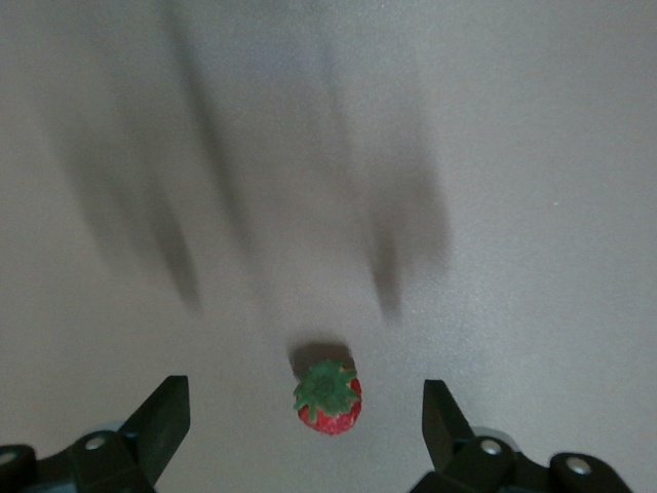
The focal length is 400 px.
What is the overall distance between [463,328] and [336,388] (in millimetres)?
66

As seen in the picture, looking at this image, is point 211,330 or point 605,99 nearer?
point 605,99

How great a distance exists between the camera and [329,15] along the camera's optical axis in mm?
149

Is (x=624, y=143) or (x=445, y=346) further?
(x=445, y=346)

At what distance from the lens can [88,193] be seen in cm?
17.6

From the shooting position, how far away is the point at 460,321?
0.185 meters

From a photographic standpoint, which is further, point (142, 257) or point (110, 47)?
point (142, 257)

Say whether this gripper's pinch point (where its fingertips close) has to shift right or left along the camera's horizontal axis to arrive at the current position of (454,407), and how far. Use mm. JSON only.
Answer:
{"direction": "right", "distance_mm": 50}

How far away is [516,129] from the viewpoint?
0.516 feet

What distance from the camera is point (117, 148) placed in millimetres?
169

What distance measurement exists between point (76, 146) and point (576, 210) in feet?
0.704

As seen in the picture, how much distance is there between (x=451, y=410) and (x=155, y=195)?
14.6 centimetres

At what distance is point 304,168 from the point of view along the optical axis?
0.167m

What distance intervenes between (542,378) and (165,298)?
0.186m

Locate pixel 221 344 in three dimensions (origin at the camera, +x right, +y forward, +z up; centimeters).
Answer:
(-5.5, 19.6, -4.6)

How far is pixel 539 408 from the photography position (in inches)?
7.76

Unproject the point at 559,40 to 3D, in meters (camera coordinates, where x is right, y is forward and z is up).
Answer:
(0.085, 0.147, 0.078)

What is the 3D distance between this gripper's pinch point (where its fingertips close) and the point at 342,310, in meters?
0.044

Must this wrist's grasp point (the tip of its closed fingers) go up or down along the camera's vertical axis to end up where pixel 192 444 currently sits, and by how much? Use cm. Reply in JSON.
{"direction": "down", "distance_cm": 4.4}

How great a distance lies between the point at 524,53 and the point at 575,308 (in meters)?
0.112

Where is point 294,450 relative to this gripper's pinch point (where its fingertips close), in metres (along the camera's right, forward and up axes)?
(-0.010, 0.050, -0.046)

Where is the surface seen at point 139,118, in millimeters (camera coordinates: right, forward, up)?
(-80, 165, 55)

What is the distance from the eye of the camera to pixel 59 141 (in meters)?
0.170

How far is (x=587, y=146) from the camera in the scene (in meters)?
0.157

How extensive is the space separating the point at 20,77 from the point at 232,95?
0.089 metres
